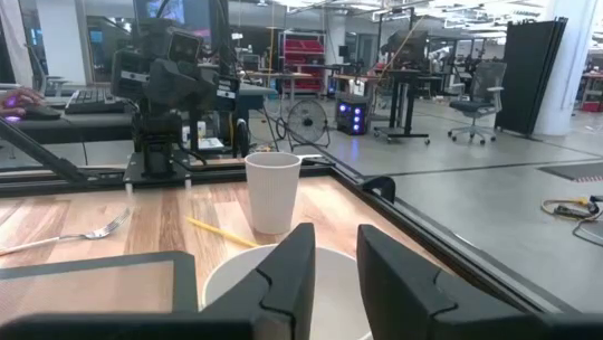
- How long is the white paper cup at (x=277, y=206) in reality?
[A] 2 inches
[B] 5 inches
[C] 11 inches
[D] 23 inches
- B
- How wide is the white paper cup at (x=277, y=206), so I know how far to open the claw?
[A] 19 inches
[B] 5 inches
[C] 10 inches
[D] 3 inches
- D
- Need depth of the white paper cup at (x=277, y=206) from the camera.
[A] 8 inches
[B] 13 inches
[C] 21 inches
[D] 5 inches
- C
